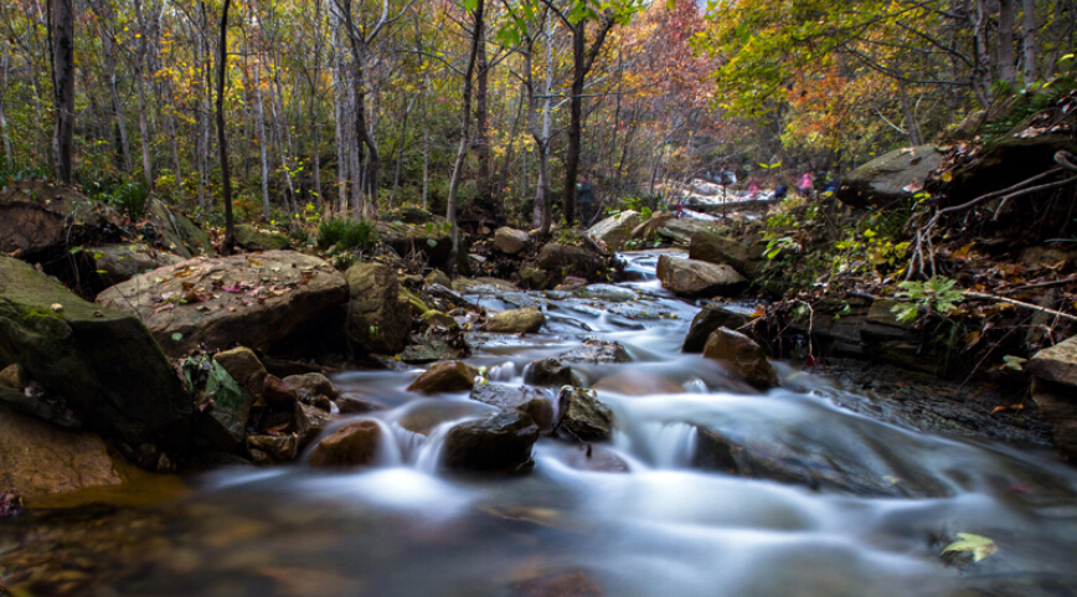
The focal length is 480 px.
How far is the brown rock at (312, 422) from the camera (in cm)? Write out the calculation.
Opposite edges: (300, 401), (300, 449)
Actual size ≈ 35.0 cm
Size in pixels = 449 − 401 = 48 px
Depth = focal length × actual size ÷ size in pixels = 480 × 35.0 ÷ 48 = 350.0 cm
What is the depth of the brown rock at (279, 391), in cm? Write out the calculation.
Opposite edges: (261, 393), (296, 393)
Actual size ≈ 24.7 cm
Size in pixels = 296 − 261 = 35 px
Depth = focal length × actual size ÷ size in pixels = 480 × 24.7 ÷ 35 = 338.7 cm
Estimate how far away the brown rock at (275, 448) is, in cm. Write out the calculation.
Opposite edges: (246, 446), (297, 447)
Actual size ≈ 34.7 cm
Size in pixels = √((297 − 246)² + (447 − 446)²) = 51 px
Depth = focal length × actual size ÷ size in pixels = 480 × 34.7 ÷ 51 = 326.6 cm
